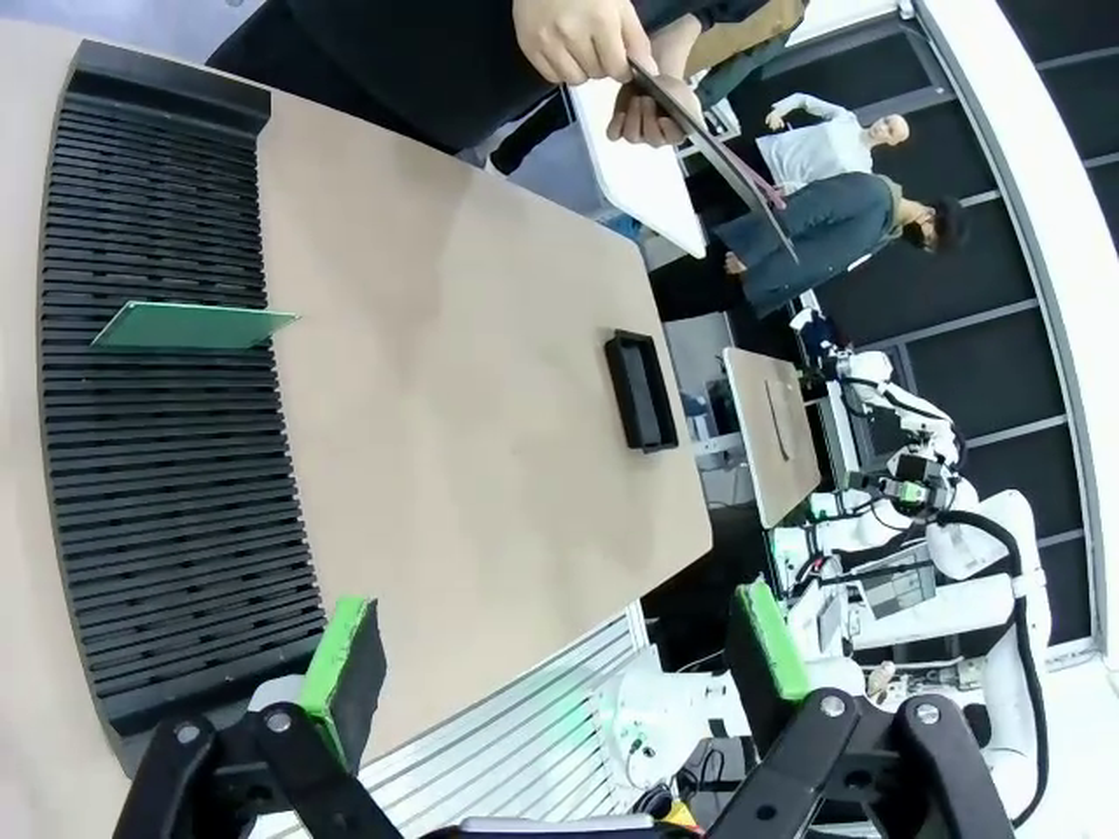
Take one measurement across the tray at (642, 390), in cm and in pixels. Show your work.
Physical size: about 19.1 cm
Edge pixels: (625, 330), (655, 449)
Apparent size = sqrt((655 - 625)^2 + (449 - 330)^2) = 123 px
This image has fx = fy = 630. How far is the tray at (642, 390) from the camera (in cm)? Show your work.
Distance = focal length * physical size / apparent size = 630 * 19.1 / 123 = 97.8 cm
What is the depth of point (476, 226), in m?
0.73
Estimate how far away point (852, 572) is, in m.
2.65
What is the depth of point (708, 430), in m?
2.31
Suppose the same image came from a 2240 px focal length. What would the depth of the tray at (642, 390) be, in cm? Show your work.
Distance = focal length * physical size / apparent size = 2240 * 19.1 / 123 = 347.8 cm
